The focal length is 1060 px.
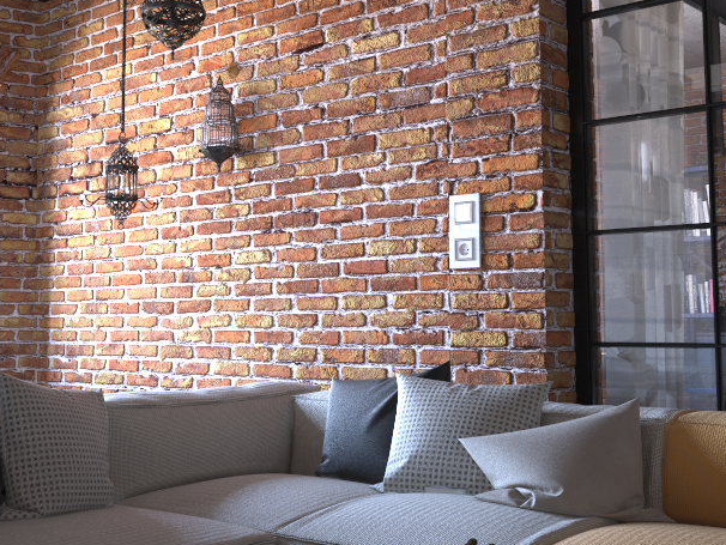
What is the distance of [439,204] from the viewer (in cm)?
379

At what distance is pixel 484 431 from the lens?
119 inches

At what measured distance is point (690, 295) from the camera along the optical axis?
3.41 meters

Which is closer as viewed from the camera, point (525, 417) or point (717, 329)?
point (525, 417)

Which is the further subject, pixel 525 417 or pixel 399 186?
pixel 399 186

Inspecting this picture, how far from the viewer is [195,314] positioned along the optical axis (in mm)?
4591

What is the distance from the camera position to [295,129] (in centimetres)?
425

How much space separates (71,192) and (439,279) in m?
2.28

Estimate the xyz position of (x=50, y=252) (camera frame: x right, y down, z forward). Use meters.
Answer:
(-1.58, -0.10, 5.30)

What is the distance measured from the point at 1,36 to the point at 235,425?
114 inches

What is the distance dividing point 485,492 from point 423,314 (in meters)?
1.12

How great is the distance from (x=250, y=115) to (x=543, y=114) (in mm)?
1389

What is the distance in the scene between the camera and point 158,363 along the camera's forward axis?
4.73 metres

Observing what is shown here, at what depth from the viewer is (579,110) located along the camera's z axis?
12.0 feet

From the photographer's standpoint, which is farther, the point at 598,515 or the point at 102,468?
the point at 102,468

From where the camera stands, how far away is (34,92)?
5418 millimetres

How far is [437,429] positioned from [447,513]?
1.45 feet

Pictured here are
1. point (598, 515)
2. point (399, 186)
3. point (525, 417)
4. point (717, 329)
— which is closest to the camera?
point (598, 515)

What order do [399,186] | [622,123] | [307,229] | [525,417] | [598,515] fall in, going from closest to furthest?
[598,515] → [525,417] → [622,123] → [399,186] → [307,229]

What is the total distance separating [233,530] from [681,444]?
1176 millimetres

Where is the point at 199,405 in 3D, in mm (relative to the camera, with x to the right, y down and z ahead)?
(-532, 432, 3454)

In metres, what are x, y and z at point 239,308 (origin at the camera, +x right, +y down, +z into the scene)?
(-0.52, 0.15, 4.41)

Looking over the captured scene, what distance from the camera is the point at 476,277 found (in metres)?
3.68
